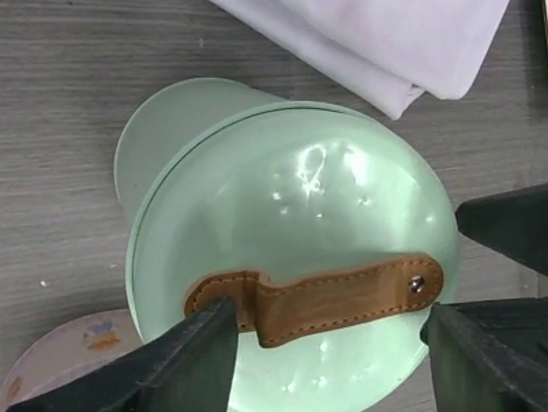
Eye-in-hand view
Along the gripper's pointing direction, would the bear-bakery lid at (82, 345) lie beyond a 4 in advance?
Nope

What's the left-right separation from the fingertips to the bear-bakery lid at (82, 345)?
Estimate: 5.2 in left.

